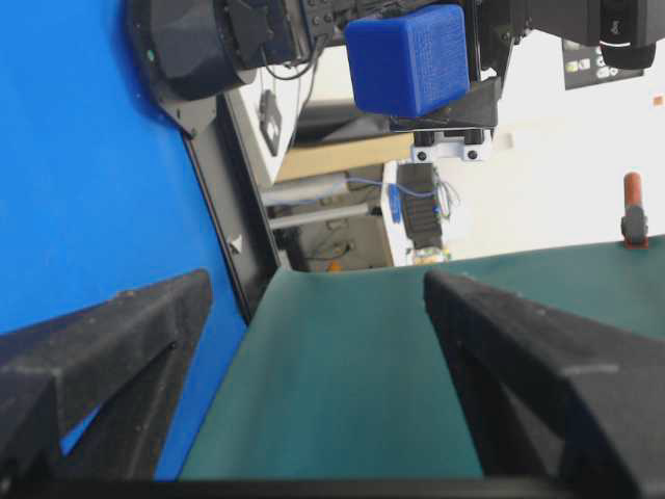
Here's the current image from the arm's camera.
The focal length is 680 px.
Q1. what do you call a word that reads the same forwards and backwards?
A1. it's called a palindrome.

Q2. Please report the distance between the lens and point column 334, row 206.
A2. 302.3 centimeters.

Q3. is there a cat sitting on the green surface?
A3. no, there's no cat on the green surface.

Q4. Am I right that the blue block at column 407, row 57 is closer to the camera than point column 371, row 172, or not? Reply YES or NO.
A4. YES

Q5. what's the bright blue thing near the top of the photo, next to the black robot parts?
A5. it's a blue cube.

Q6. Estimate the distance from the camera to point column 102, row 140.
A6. The depth is 61.4 centimeters.

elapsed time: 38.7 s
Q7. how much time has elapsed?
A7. 38.7 seconds have elapsed.

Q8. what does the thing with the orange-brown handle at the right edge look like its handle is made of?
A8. the handle looks like it's made of wood or plastic.

